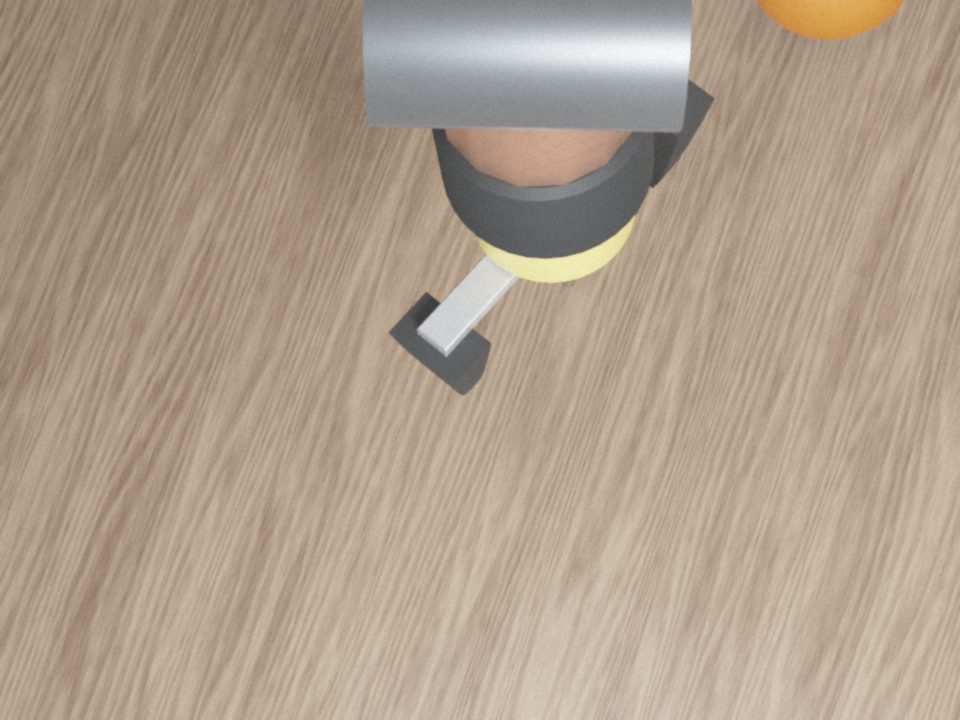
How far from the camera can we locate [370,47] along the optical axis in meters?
0.738

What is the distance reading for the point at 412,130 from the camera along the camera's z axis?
3.743 feet

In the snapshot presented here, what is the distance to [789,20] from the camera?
43.59 inches

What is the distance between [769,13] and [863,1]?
4.3 cm

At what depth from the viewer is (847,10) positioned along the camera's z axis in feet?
3.590

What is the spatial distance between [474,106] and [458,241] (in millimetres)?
379

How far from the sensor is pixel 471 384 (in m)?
0.946

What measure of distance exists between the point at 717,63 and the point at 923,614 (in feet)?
0.818

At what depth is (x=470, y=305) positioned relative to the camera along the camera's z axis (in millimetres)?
909

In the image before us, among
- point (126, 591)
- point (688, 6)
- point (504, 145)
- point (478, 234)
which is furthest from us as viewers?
point (126, 591)

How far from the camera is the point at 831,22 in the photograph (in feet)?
3.609

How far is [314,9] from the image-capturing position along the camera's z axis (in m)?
1.151

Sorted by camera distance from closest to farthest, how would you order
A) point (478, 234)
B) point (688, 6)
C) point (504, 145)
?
point (688, 6) → point (504, 145) → point (478, 234)

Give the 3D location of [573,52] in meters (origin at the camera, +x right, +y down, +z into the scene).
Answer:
(0.026, -0.085, 0.738)

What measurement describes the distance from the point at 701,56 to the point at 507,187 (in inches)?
13.31

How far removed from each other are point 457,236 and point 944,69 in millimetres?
221

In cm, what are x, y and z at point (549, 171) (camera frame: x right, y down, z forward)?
(2.1, -5.8, 81.7)

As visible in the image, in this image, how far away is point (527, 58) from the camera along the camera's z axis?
29.12 inches

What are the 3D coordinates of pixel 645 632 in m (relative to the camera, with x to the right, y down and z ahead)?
(0.068, 0.112, 1.102)

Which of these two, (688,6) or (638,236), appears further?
(638,236)

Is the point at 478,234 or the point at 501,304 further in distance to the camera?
the point at 501,304

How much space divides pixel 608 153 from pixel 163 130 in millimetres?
365

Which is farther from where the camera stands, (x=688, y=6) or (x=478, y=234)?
(x=478, y=234)
